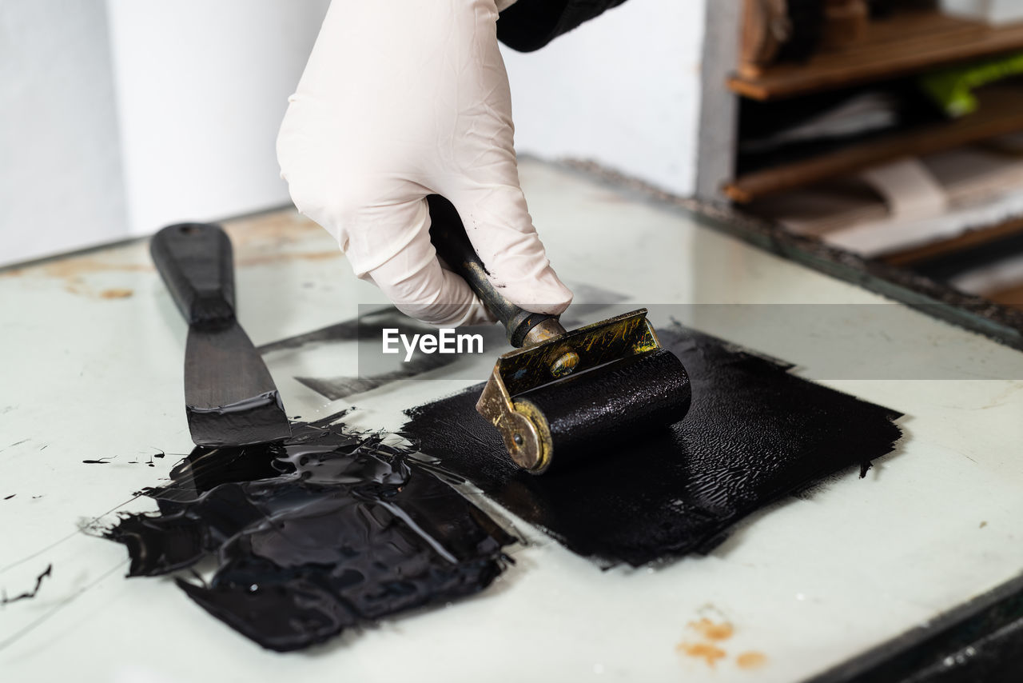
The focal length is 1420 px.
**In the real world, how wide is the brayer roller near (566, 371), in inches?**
3 inches

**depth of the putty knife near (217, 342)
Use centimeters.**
66 centimeters

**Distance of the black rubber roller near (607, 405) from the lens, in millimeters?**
561 millimeters

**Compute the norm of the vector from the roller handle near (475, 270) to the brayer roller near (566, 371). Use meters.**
0.07 meters

